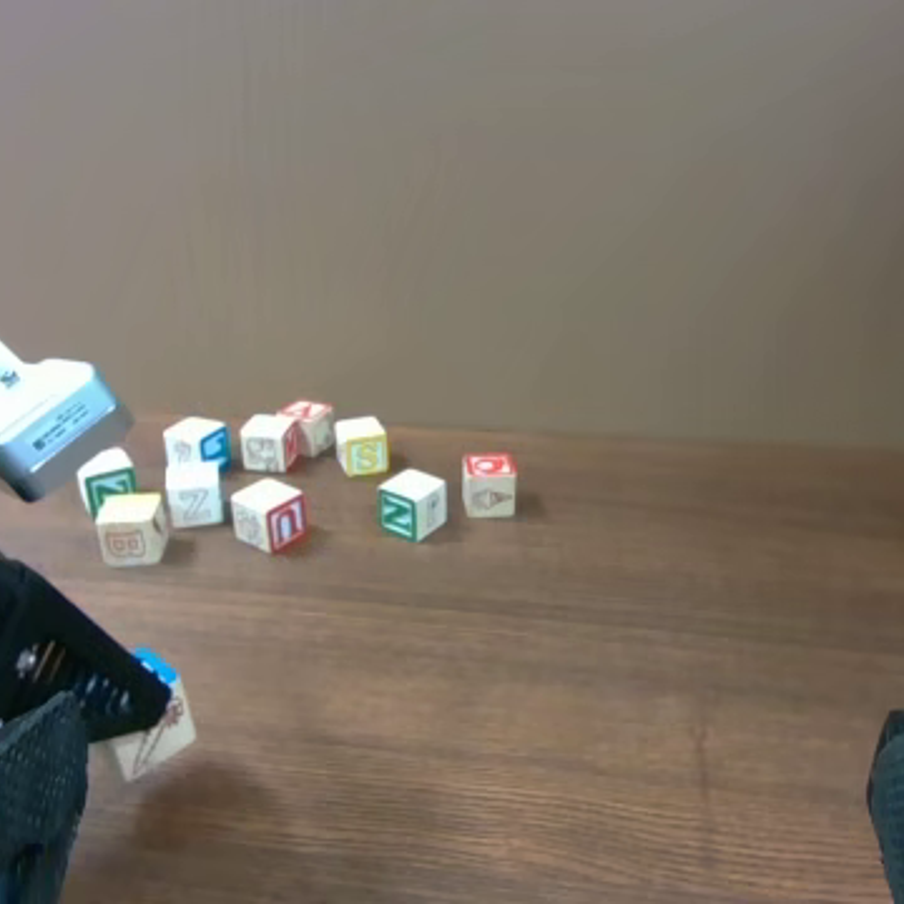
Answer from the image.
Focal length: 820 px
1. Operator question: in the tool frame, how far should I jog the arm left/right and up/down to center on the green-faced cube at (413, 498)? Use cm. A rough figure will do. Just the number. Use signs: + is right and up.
(-4, -15)
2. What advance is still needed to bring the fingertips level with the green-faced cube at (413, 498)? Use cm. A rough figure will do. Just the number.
35
